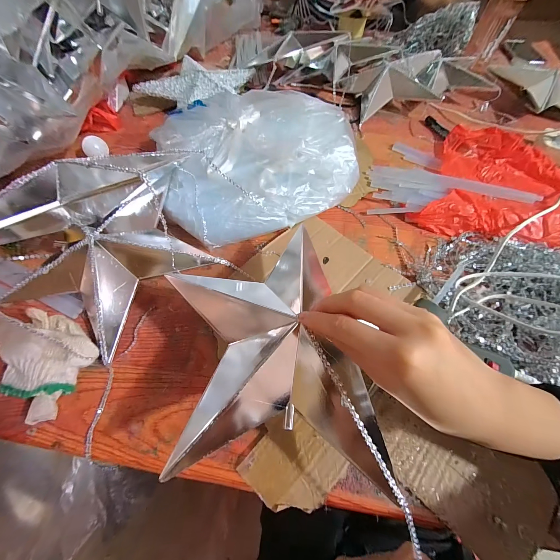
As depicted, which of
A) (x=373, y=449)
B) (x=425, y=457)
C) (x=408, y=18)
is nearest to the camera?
(x=373, y=449)

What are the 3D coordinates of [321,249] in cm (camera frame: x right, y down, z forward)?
(6.0, -4.4, 36.8)

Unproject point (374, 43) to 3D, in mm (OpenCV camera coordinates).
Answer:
(298, -747, 799)

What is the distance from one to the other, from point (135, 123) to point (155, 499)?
70.4cm

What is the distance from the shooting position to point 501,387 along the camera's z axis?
15.5 centimetres

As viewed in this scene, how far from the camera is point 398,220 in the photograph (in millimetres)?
409

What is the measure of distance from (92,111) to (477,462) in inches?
29.85

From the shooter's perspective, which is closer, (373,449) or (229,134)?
(373,449)

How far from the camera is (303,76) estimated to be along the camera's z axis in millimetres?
638

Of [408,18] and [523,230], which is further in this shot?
[408,18]

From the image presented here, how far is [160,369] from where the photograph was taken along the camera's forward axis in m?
0.282

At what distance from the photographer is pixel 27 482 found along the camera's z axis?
16.44 inches

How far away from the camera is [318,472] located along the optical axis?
23.3 centimetres

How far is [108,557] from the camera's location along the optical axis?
0.360 meters

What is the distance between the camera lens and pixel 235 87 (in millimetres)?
551

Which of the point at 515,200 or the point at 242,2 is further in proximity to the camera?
the point at 242,2

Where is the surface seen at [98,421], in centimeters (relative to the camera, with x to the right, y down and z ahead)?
(-18.1, 14.1, 25.2)

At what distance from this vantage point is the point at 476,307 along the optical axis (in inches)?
12.28

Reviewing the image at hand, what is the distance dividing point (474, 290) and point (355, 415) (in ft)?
0.853

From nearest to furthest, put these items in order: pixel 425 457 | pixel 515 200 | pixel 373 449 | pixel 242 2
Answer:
1. pixel 373 449
2. pixel 425 457
3. pixel 515 200
4. pixel 242 2

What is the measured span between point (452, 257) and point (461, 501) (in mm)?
283

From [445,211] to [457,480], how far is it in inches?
13.32

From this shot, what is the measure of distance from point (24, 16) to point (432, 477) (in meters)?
0.685
